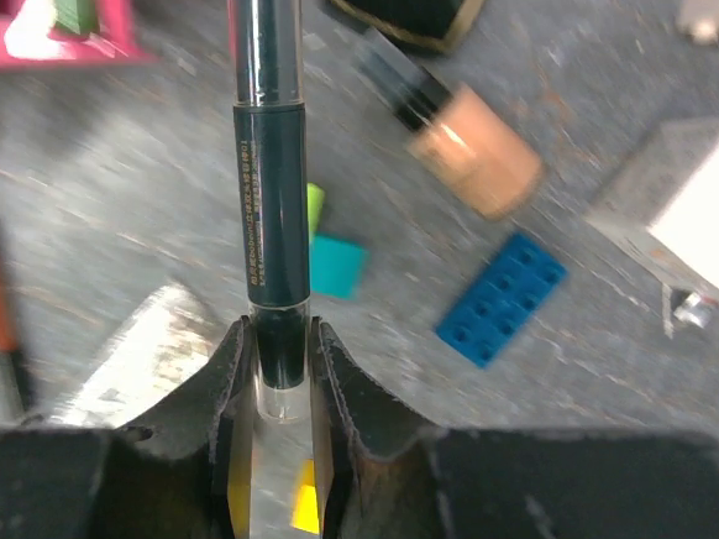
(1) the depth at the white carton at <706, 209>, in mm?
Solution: 212 millimeters
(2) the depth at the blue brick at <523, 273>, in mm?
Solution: 256 millimeters
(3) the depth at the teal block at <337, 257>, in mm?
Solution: 239 millimeters
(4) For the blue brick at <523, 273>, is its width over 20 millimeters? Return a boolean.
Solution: true
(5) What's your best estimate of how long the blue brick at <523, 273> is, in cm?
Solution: 6.3 centimeters
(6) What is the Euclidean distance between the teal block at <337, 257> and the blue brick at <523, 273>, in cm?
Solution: 9.2 centimeters
